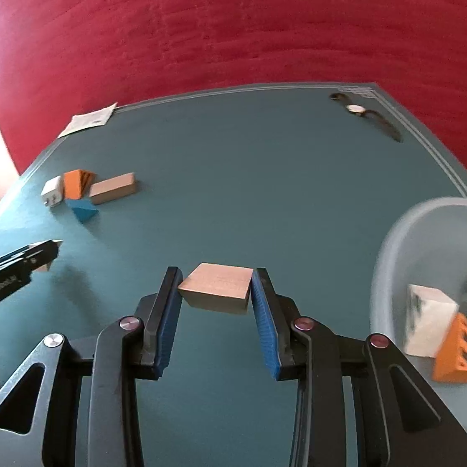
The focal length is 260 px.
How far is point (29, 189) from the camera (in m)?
0.379
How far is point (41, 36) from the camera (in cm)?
47.2
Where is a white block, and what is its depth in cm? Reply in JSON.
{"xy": [425, 321], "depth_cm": 11.7}
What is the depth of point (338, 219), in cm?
22.0
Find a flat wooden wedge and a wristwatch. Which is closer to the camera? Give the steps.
Flat wooden wedge: at (217, 285), depth ≈ 11.5 cm
Wristwatch: at (367, 114), depth ≈ 35.6 cm
Depths: 11.5 < 35.6
Closer to the camera: flat wooden wedge
